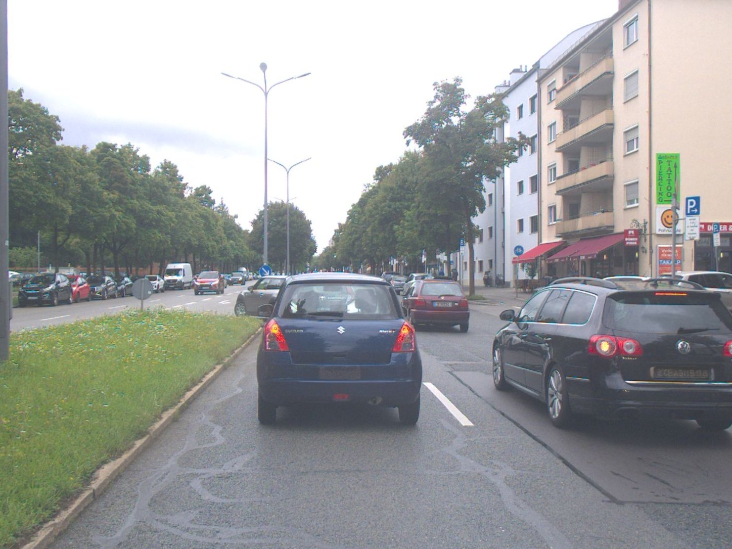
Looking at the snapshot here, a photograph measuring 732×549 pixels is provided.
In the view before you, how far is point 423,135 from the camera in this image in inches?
1787

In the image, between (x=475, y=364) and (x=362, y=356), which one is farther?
(x=475, y=364)

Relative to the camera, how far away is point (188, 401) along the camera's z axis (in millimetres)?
8909

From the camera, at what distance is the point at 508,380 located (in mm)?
10688

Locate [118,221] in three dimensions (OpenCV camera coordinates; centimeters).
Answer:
(-1832, -376, 5964)

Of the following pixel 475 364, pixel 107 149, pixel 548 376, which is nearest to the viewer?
pixel 548 376

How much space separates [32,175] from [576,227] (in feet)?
105

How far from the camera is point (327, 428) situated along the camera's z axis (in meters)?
7.83

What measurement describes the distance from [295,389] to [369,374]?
72cm

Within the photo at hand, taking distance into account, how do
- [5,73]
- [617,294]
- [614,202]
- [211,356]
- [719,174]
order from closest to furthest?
[617,294], [5,73], [211,356], [719,174], [614,202]

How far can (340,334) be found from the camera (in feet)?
25.8

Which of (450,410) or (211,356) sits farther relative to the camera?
(211,356)

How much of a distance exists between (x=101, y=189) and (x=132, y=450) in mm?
49053

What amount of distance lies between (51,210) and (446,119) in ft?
72.9

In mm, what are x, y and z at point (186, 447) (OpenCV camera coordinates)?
(-1556, 1428, 7021)

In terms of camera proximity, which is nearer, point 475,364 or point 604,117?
point 475,364

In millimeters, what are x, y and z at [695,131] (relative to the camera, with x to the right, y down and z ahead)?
(16354, -6769, 41141)

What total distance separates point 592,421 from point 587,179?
4357 centimetres

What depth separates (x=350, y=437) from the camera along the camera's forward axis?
7692mm

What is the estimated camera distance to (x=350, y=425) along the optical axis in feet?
26.2

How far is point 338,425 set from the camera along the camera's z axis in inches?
310

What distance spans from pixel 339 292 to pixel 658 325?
9.54 feet

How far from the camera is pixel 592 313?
23.8ft
